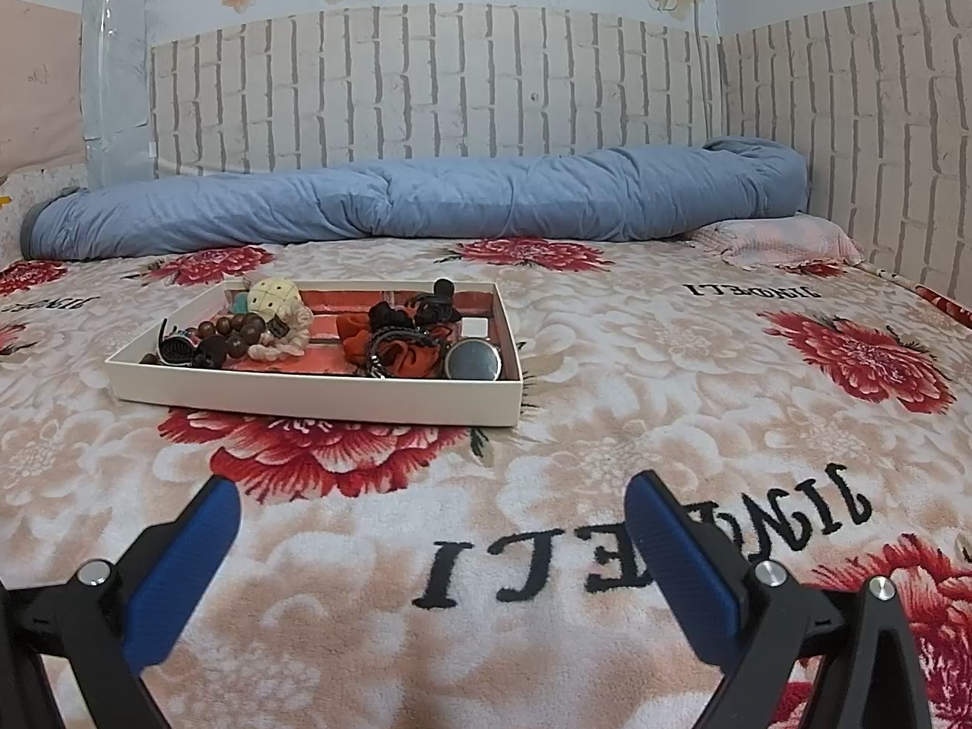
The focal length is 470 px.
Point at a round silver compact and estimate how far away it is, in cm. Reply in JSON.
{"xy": [474, 361], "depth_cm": 34.3}
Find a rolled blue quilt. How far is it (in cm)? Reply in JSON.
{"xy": [429, 198], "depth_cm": 90.6}
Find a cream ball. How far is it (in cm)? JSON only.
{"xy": [274, 296], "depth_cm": 46.1}
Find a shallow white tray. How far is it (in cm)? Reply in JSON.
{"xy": [305, 402], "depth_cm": 31.6}
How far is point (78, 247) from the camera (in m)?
0.908
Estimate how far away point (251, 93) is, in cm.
119.3
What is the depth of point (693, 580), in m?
0.065
